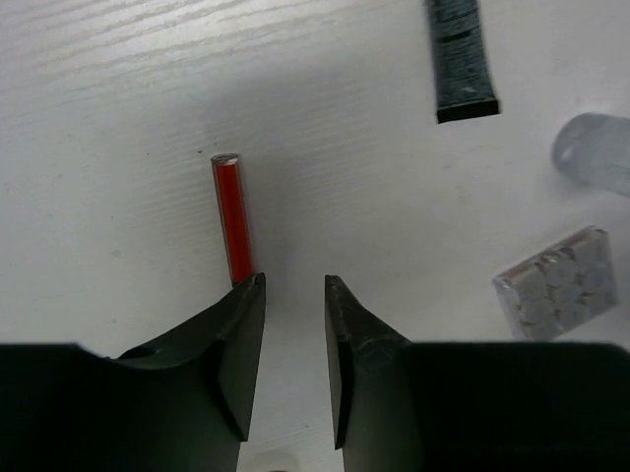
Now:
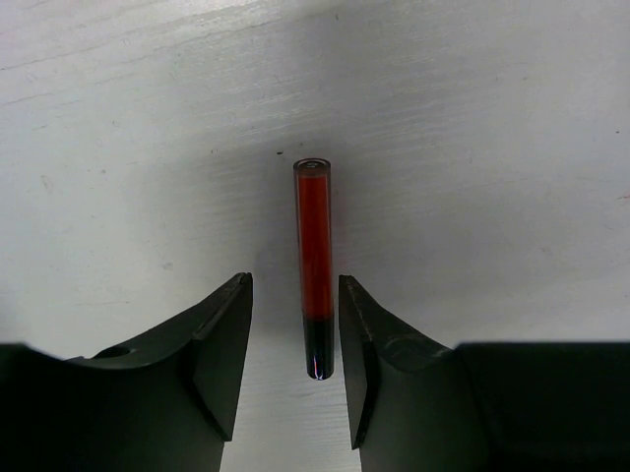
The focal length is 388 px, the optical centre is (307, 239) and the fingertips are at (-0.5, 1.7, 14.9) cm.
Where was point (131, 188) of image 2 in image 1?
[83, 188]
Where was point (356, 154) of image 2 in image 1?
[263, 148]
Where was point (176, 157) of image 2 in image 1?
[120, 159]
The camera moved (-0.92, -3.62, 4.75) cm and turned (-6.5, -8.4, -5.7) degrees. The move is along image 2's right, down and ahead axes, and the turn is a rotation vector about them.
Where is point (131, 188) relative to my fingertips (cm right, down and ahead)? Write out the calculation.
Same point in image 1: (83, 188)
Lens distortion: small
Without the rotation = (83, 188) rotated by (6.5, 8.4, 5.7) degrees = (157, 129)
Disparity in y = 129 − 188 = -59 px
Pixels from centre = 129 − 239 = -110 px
Depth = (focal length × move down − pixels from centre × move ahead) ÷ disparity = (388 × (-3.62) − (-110) × 4.75) ÷ (-59) = (-1404.56 − (-522.5)) ÷ (-59) = -882.06 ÷ (-59) = 15.0 cm
Right of the camera = (x − centre x) × depth ÷ focal length = (131 − 307) × 15.0 ÷ 388 = -6.8 cm
Down from the camera = (y − centre y) × depth ÷ focal length = (188 − 239) × 15.0 ÷ 388 = -2.0 cm
From the fingertips = (right, down, depth) − fingertips = (-6.8, -2.0, 15.0) − (-0.5, 1.7, 14.9) = (-6.3, -3.7, 0.1) cm
Between the fingers? no
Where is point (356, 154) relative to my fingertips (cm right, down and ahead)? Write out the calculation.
Same point in image 1: (263, 148)
Lens distortion: small
Without the rotation = (263, 148) rotated by (6.5, 8.4, 5.7) degrees = (331, 99)
Disparity in y = 99 − 154 = -55 px
Pixels from centre = 99 − 239 = -140 px
Depth = (focal length × move down − pixels from centre × move ahead) ÷ disparity = (388 × (-3.62) − (-140) × 4.75) ÷ (-55) = (-1404.56 − (-665)) ÷ (-55) = -739.56 ÷ (-55) = 13.4 cm
Right of the camera = (x − centre x) × depth ÷ focal length = (356 − 307) × 13.4 ÷ 388 = 1.7 cm
Down from the camera = (y − centre y) × depth ÷ focal length = (154 − 239) × 13.4 ÷ 388 = -2.9 cm
From the fingertips = (right, down, depth) − fingertips = (1.7, -2.9, 13.4) − (-0.5, 1.7, 14.9) = (2.2, -4.6, -1.5) cm
Between the fingers? no
